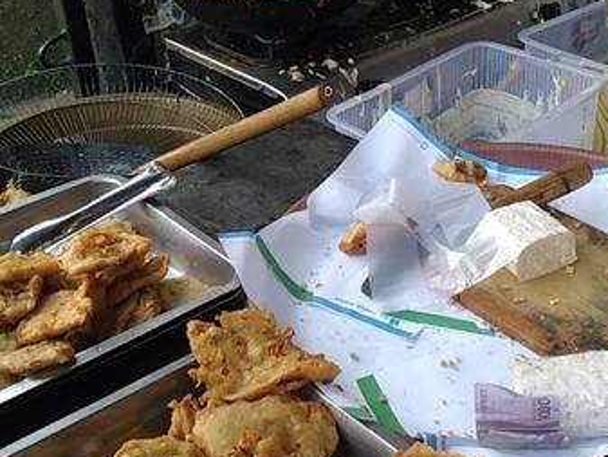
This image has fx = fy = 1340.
Measured from the camera, the farther of the ladle with wooden handle and the clear plastic box @ (486, 98) is the clear plastic box.
The distance from the camera to the wooden stick @ (248, 129) is 141 centimeters.
Measured in 3D, the distance from the clear plastic box @ (486, 98) to the ladle with wooden handle @ (168, 165) is 50 centimeters.
Looking through the camera, pixel (336, 423) is about 112 centimeters away.
The wooden stick @ (248, 129) and pixel (410, 214) are 21 centimeters apart.
The range from the camera to pixel (403, 44) is 181 centimeters.
The camera sees pixel (417, 351) at a depth of 121 centimeters.
distance from pixel (336, 423) to pixel (403, 44) is roughly 81 centimeters
